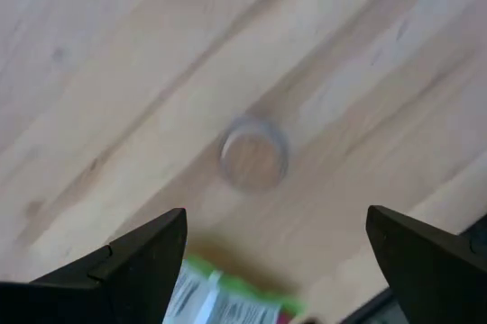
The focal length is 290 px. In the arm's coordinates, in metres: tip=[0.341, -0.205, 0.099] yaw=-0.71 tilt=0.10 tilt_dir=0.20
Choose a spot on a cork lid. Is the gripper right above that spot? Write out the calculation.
Cork lid: pixel (252, 166)
Going straight down, the gripper lands at: (254, 153)
Offset right in the image ≈ -0.001 m
Offset up in the image ≈ -0.010 m
Image right, in the arm's axes = (cos(yaw), sin(yaw)) = (cos(-0.71), sin(-0.71)) = (0.758, -0.652)
Image up, in the arm's axes = (-sin(yaw), cos(yaw)) = (0.652, 0.758)
Move = offset right * image right + offset up * image up = -0.001 * (0.758, -0.652) + (-0.010) * (0.652, 0.758) = (-0.007, -0.007) m
Target = tip + move = (0.341, -0.205) + (-0.007, -0.007) = (0.334, -0.212) m
Length of the move = sqrt((-0.007)^2 + (-0.007)^2) = 0.010 m
Lined up (within 0.02 m)? 0.010 < 0.02, so yes
